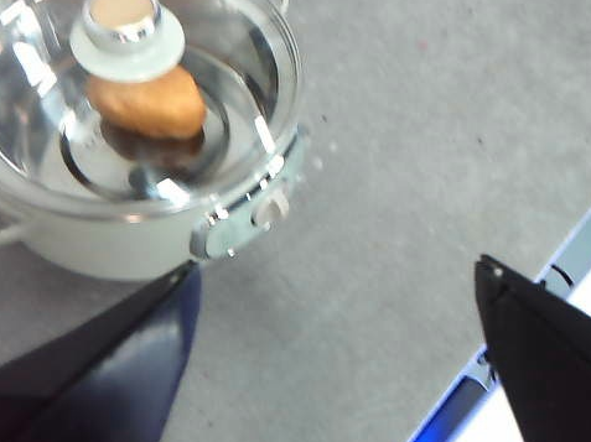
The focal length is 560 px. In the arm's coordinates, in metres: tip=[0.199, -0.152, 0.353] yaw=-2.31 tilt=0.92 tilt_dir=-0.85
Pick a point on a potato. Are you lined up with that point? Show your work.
Potato: at (146, 103)
Going straight down, the gripper lands at: (273, 440)
Error right in the image ≈ -0.109 m
Error up in the image ≈ 0.210 m
Image right, in the arm's axes = (cos(yaw), sin(yaw)) = (cos(-2.31), sin(-2.31)) = (-0.674, -0.739)
Image up, in the arm's axes = (-sin(yaw), cos(yaw)) = (0.739, -0.674)
Move = error right × image right + error up × image up = -0.109 × (-0.674, -0.739) + 0.210 × (0.739, -0.674) = (0.229, -0.061) m
New position = tip + move = (0.199, -0.152) + (0.229, -0.061) = (0.428, -0.213) m
Length of the move = √(0.229² + (-0.061)²) = 0.237 m
Lined up (within 0.02 m)? 0.237 ≥ 0.02, so no
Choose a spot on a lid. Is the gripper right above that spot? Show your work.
Lid: at (118, 74)
Going straight down, the gripper lands at: (273, 440)
Error right in the image ≈ -0.114 m
Error up in the image ≈ 0.188 m
Image right, in the arm's axes = (cos(yaw), sin(yaw)) = (cos(-2.31), sin(-2.31)) = (-0.674, -0.739)
Image up, in the arm's axes = (-sin(yaw), cos(yaw)) = (0.739, -0.674)
Move = error right × image right + error up × image up = -0.114 × (-0.674, -0.739) + 0.188 × (0.739, -0.674) = (0.216, -0.042) m
New position = tip + move = (0.199, -0.152) + (0.216, -0.042) = (0.415, -0.194) m
Length of the move = √(0.216² + (-0.042)²) = 0.220 m
Lined up (within 0.02 m)? 0.220 ≥ 0.02, so no
